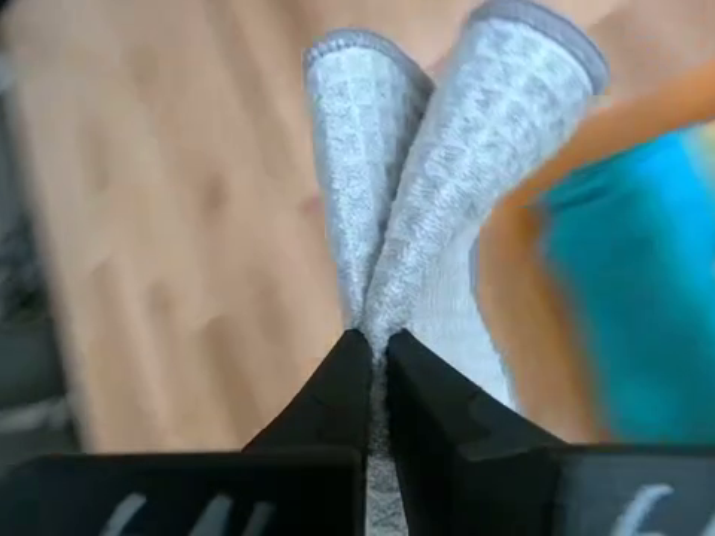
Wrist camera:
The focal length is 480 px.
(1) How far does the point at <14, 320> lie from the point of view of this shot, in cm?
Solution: Somewhere near 114.4 centimeters.
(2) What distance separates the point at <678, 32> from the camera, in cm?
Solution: About 26.6 centimeters from the camera.
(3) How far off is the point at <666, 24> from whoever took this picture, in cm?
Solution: Around 26.8 centimeters.
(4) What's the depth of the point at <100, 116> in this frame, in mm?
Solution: Somewhere near 511 millimeters.
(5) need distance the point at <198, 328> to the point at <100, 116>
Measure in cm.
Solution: They're about 27.5 centimeters apart.
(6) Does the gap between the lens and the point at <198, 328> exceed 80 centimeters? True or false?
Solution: false
